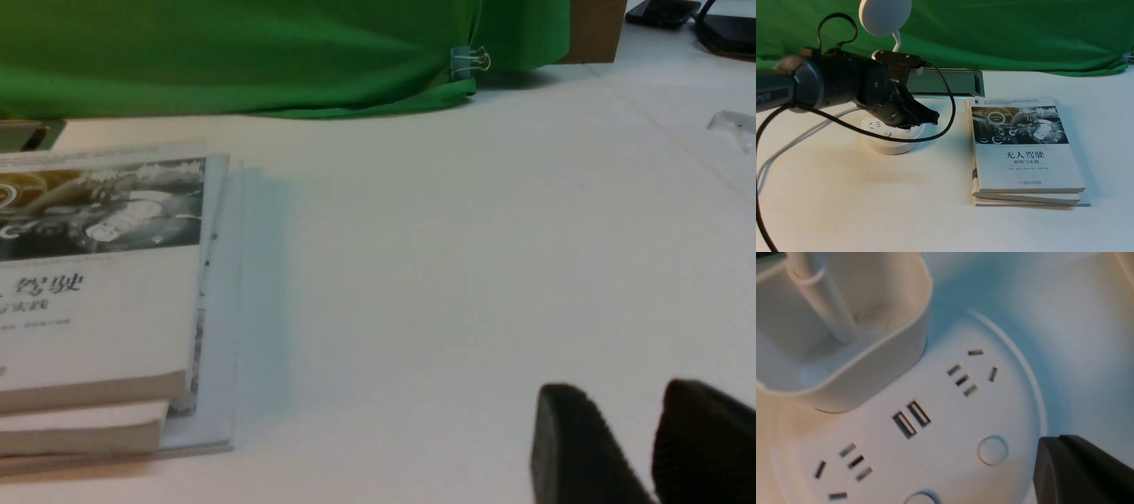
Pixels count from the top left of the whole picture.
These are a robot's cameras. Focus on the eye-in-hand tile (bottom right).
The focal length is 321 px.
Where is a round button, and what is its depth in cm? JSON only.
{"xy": [992, 450], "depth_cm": 13.9}
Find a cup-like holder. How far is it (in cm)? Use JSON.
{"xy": [826, 336], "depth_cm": 14.6}
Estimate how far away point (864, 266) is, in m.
0.125
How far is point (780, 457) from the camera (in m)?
0.137
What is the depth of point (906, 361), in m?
0.131
